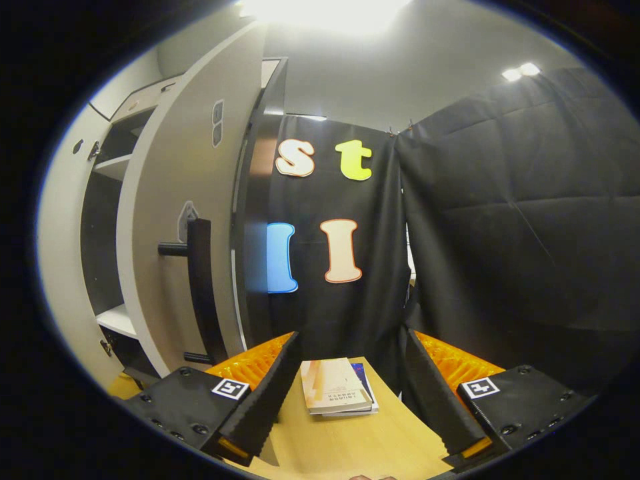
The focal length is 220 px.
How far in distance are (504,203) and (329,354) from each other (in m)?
0.978

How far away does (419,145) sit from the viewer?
2.744ft

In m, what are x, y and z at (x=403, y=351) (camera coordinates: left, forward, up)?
(-0.380, 0.838, -0.618)

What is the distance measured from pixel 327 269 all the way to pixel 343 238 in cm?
17.6

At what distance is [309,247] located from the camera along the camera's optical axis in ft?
2.976

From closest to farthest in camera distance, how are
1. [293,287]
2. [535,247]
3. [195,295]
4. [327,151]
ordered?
[195,295]
[535,247]
[293,287]
[327,151]

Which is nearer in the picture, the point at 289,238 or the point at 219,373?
the point at 219,373

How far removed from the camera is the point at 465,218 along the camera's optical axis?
57.6cm

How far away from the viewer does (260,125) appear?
33.2 cm

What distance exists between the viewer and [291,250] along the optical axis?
885mm

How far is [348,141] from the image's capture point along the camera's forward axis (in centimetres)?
104.8

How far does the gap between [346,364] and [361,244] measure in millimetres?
589

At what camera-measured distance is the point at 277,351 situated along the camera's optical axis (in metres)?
0.117

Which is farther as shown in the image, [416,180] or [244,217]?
[416,180]

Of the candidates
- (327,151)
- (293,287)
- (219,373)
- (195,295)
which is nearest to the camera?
(219,373)

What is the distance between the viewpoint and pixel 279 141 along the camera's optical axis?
920 millimetres

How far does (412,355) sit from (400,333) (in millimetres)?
944

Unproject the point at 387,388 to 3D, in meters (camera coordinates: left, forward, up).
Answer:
(-0.213, 0.555, -0.604)

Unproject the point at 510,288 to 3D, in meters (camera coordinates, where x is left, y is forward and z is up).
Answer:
(-0.508, 0.388, -0.150)

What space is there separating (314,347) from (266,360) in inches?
34.80

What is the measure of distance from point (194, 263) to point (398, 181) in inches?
42.52

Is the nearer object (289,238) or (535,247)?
(535,247)

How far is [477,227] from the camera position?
1.720ft
